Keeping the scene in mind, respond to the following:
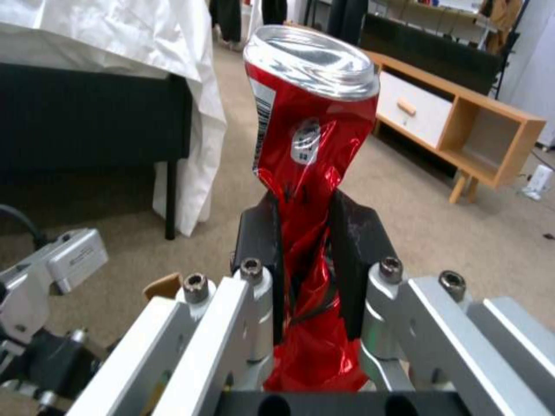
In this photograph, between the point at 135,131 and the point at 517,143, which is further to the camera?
the point at 517,143

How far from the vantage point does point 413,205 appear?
133.3cm

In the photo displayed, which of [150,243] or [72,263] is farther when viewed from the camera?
[150,243]

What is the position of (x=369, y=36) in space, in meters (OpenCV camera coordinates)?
(0.705, -0.990, 2.154)

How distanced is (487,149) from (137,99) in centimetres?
175.0

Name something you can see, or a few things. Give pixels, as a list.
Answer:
- crushed red aluminium can (309, 138)

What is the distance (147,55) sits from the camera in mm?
549

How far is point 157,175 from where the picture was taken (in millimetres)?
792

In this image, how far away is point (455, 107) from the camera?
143.6cm

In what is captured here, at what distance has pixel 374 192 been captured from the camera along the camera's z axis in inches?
52.57

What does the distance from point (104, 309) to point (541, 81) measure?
14.749ft

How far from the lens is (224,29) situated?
120.52 inches

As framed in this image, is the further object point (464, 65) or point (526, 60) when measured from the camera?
point (526, 60)

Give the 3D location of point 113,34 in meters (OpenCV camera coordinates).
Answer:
(-0.292, -0.233, 0.498)

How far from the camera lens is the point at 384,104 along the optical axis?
174.3 centimetres

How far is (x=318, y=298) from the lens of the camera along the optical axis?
122 mm

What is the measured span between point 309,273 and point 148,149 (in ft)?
2.033

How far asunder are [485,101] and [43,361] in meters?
1.731
